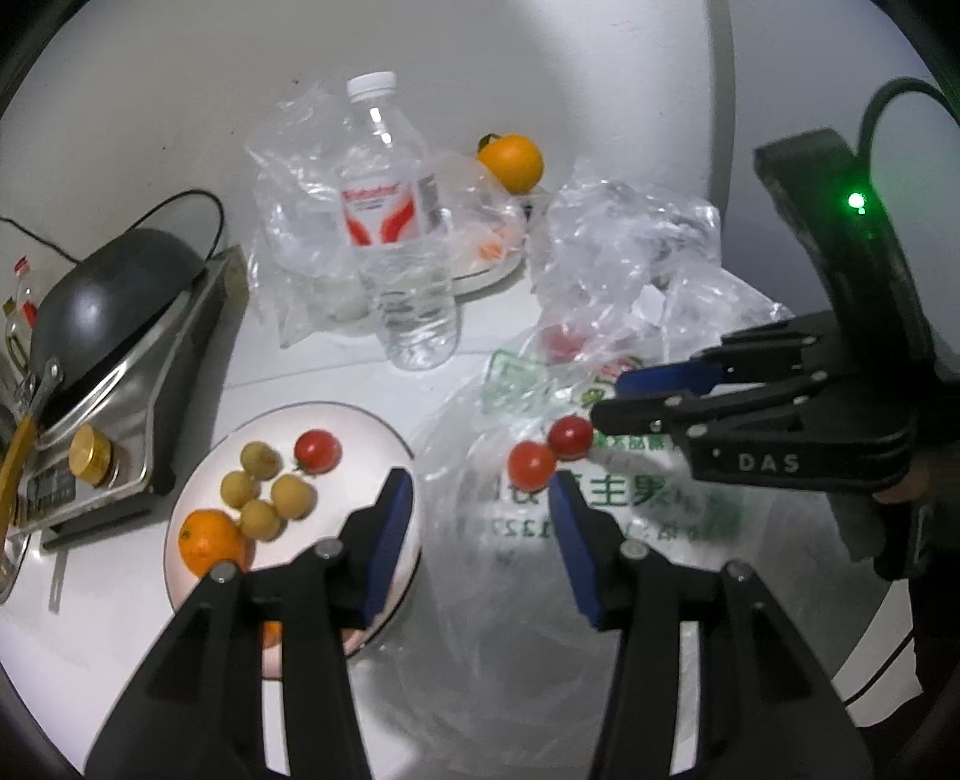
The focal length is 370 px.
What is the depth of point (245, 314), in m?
0.42
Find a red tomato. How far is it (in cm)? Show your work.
Position in the image: (531, 464)
Edge pixels: (522, 490), (538, 443)
Size in the image = sqrt((538 - 522)^2 + (490 - 443)^2) = 50 px
Physical size ≈ 2.7 cm
Depth = focal length * physical size / size in the image = 370 * 2.7 / 50 = 20.0 cm
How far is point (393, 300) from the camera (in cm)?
25.0
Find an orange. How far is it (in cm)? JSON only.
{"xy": [511, 158], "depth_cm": 42.0}
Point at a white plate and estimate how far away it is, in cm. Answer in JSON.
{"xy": [371, 445], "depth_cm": 21.2}
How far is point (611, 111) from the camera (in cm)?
49.6
